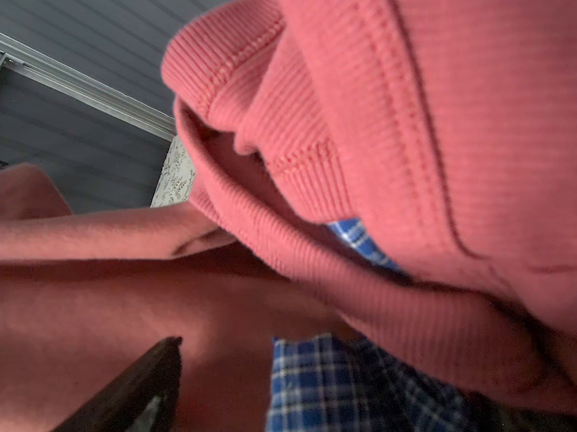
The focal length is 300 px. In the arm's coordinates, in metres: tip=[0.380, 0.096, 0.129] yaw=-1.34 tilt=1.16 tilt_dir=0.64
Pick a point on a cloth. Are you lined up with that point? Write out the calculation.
Cloth: at (507, 91)
Spot straight below the gripper: (328, 356)
Gap right in the image ~ 0.070 m
Gap up in the image ~ 0.027 m
Image right, in the arm's axes = (cos(yaw), sin(yaw)) = (cos(-1.34), sin(-1.34)) = (0.229, -0.973)
Image up, in the arm's axes = (-sin(yaw), cos(yaw)) = (0.973, 0.229)
Move = gap right * image right + gap up * image up = 0.070 * (0.229, -0.973) + 0.027 * (0.973, 0.229) = (0.042, -0.062) m
Target = tip + move = (0.380, 0.096) + (0.042, -0.062) = (0.422, 0.034) m
Length of the move = sqrt(0.042**2 + (-0.062)**2) = 0.075 m
Lined up (within 0.02 m)? 0.075 >= 0.02, so no
